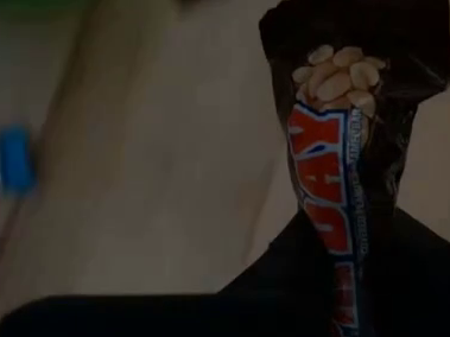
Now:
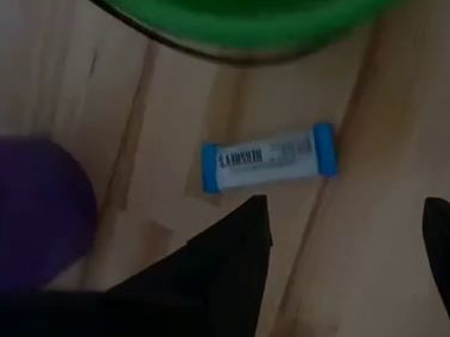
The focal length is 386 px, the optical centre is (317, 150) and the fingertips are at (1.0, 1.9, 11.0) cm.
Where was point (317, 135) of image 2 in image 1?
[4, 146]
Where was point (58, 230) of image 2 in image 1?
out of view
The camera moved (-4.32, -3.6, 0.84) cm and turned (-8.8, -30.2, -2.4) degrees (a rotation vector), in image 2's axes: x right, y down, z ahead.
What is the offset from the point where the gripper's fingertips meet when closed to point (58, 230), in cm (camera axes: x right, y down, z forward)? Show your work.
In image 1: out of view, so can't triangulate
Estimated depth ≈ 25.2 cm
Right of the camera ≈ -17.1 cm
Down from the camera ≈ 5.3 cm
Offset = (right, down, depth) − fingertips = (-17.1, 5.3, 25.2) − (1.0, 1.9, 11.0) = (-18.1, 3.4, 14.2) cm
Would closing now pinch that exact spot? no
